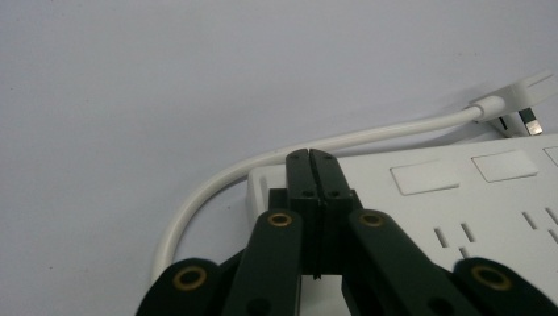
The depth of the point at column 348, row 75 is 199 millimeters.
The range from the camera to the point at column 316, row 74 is 196 millimeters.
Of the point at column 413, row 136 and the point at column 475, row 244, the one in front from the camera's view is the point at column 475, row 244.
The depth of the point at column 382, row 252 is 60 millimeters.
